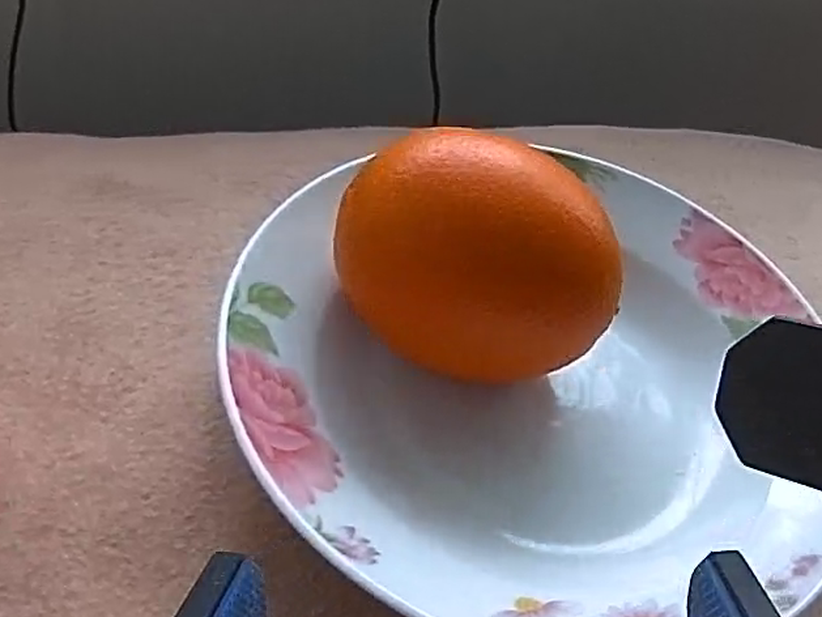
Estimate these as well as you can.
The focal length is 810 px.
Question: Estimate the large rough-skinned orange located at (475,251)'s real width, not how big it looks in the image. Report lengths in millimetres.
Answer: Best guess: 74 mm.

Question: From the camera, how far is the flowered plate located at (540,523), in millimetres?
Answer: Somewhere near 204 mm.

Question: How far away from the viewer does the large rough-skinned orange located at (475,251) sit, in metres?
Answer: Maybe 0.193 m.

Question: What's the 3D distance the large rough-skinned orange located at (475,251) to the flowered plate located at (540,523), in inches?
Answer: They're about 2.8 in apart.

